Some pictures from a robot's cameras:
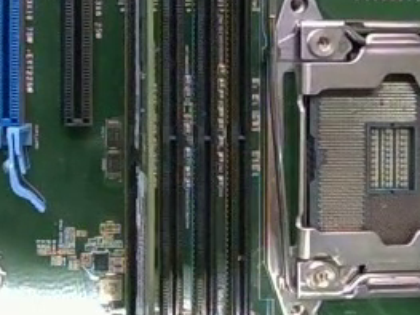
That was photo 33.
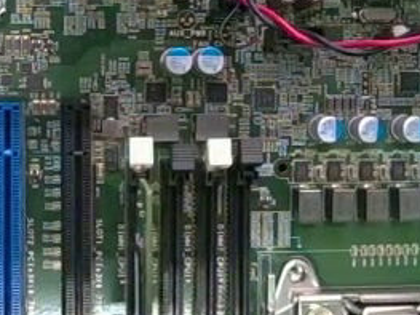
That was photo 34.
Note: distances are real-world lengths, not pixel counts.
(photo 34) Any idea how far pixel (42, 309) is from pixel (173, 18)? Around 98 millimeters, point to point.
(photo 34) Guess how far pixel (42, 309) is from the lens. Roughly 192 millimeters.
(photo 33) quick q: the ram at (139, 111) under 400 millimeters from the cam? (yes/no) yes
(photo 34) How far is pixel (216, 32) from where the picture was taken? Roughly 195 millimeters.
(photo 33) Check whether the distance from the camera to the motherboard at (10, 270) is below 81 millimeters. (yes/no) no
